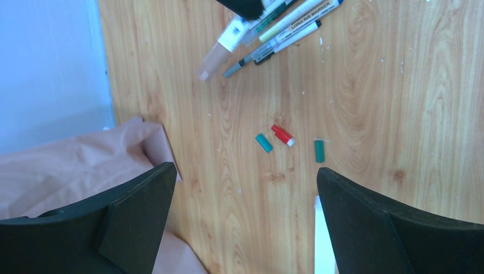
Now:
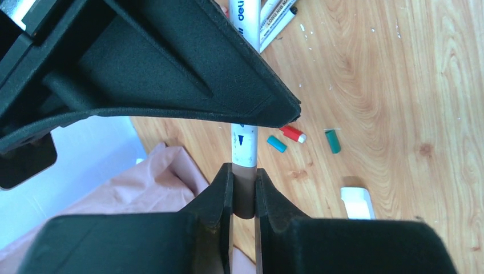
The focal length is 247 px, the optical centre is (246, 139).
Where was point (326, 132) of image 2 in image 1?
[315, 141]
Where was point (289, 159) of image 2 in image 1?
[271, 160]
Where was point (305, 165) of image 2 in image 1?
[285, 169]
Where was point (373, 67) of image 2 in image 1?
[373, 92]
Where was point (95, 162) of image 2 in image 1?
[55, 118]
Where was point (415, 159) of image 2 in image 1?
[387, 182]
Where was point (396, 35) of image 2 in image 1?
[400, 69]
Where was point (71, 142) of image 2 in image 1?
[36, 88]
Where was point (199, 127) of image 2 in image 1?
[187, 109]
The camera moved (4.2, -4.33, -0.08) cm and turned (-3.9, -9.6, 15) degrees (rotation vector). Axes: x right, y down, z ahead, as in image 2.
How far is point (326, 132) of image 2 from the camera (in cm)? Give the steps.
In image 1: (315, 141)
Lens distortion: small
Without the rotation = (315, 141) rotated by (3.9, 9.6, -15) degrees = (358, 99)
Shift in y = 99 - 132 = -33 px
Pixels from centre = 99 - 139 = -40 px
Depth = (focal length * move down - pixels from centre * move ahead) / shift = (247 * (-4.33) - (-40) * (-0.08)) / (-33) = (-1069.51 - 3.2) / (-33) = -1072.71 / (-33) = 32.5 cm
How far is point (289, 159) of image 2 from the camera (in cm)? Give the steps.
In image 1: (271, 160)
Lens distortion: small
Without the rotation = (271, 160) rotated by (3.9, 9.6, -15) degrees = (316, 131)
Shift in y = 131 - 159 = -28 px
Pixels from centre = 131 - 139 = -8 px
Depth = (focal length * move down - pixels from centre * move ahead) / shift = (247 * (-4.33) - (-8) * (-0.08)) / (-28) = (-1069.51 - 0.64) / (-28) = -1070.15 / (-28) = 38.2 cm
